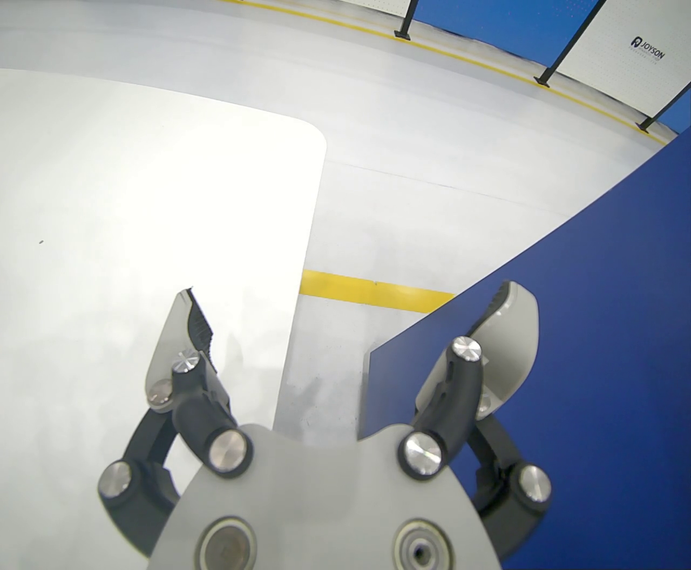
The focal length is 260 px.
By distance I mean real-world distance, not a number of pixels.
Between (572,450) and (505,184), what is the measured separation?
154.6 cm

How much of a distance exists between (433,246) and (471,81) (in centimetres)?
179.9

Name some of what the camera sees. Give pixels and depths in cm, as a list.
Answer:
- blue cabinet (594, 270): 18.5 cm

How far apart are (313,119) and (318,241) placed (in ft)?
2.56

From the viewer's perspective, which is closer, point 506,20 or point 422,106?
point 422,106

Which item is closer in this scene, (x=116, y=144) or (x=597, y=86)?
(x=116, y=144)

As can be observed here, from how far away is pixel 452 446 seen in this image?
6.1 centimetres

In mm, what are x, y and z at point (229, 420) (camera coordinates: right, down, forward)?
(-30, 40, 70)

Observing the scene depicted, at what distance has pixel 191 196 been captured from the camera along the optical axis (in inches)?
10.21

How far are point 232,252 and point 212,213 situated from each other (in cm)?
5.1

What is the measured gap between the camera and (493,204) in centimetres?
125.8

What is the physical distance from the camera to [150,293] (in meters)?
0.21

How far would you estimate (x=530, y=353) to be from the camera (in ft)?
0.27

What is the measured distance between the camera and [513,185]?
1.37m

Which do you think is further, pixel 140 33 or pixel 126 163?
pixel 140 33

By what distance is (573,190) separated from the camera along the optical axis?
1477 mm

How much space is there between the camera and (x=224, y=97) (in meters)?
1.27

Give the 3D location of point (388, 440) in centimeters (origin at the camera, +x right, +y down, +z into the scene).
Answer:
(1.2, 4.0, 6.1)
